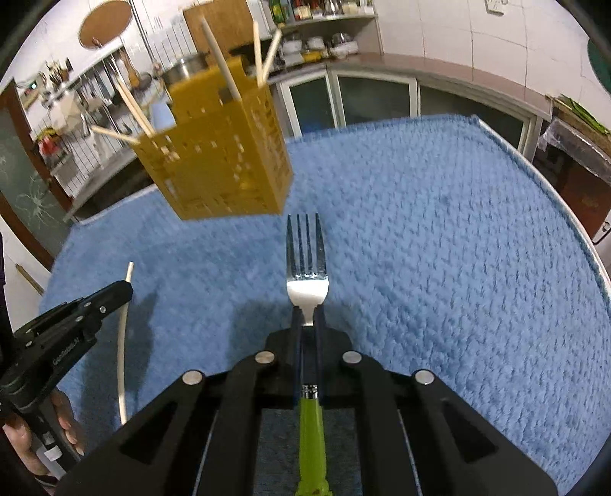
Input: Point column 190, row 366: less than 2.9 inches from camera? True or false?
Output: false
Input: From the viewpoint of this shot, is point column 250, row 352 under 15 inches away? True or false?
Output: true
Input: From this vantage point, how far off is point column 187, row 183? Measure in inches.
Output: 9.2 inches
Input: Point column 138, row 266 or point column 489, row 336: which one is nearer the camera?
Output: point column 489, row 336
